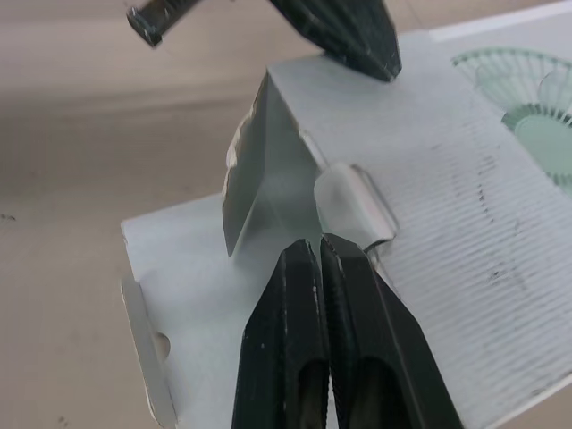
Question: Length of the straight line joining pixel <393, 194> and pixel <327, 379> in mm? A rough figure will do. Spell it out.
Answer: Seventy-three millimetres.

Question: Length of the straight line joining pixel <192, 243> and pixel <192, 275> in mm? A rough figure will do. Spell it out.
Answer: Nineteen millimetres.

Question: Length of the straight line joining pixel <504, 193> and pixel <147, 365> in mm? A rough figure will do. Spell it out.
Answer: One hundred seventy-six millimetres.

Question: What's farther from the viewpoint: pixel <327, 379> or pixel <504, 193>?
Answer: Pixel <504, 193>.

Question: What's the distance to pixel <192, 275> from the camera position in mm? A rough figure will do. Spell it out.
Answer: One hundred ninety-six millimetres.

